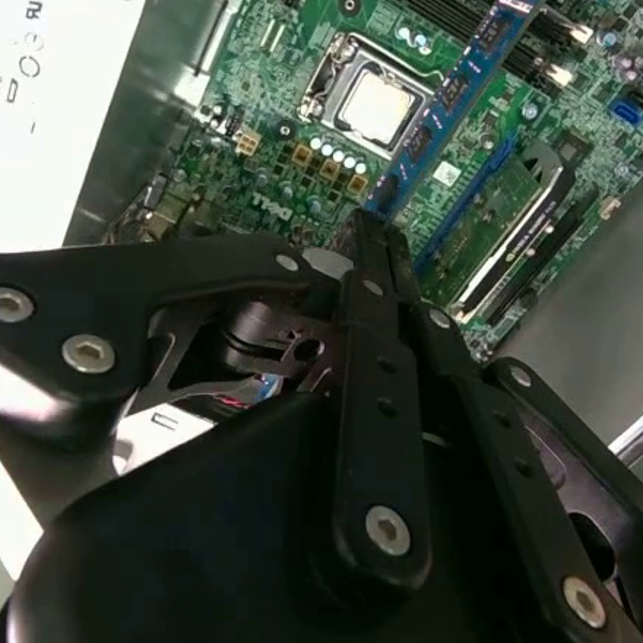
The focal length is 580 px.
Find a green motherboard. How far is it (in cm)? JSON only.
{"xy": [348, 32], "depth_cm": 30.7}
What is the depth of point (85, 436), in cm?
7.1
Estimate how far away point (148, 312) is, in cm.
8.4
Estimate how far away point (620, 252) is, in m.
0.333
